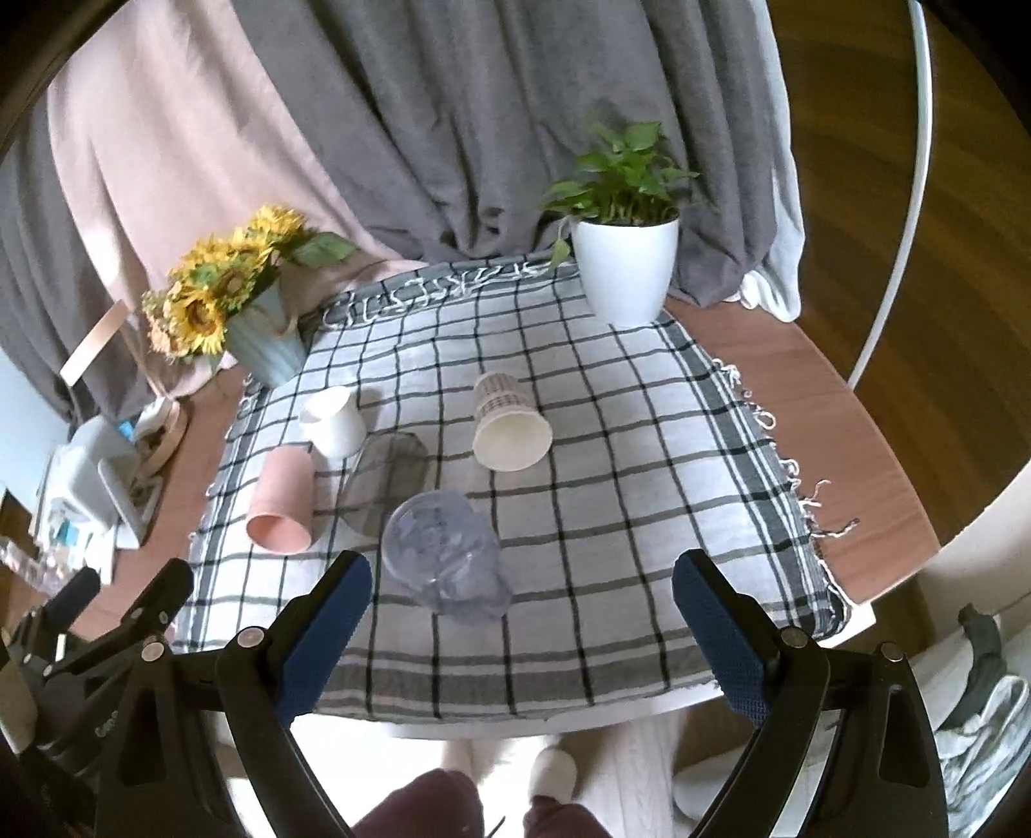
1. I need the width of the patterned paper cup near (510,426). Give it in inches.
2.7
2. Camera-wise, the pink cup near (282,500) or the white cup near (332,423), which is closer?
pink cup
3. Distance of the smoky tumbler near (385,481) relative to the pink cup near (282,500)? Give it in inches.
4.5
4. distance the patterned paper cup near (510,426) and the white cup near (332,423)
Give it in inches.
7.7
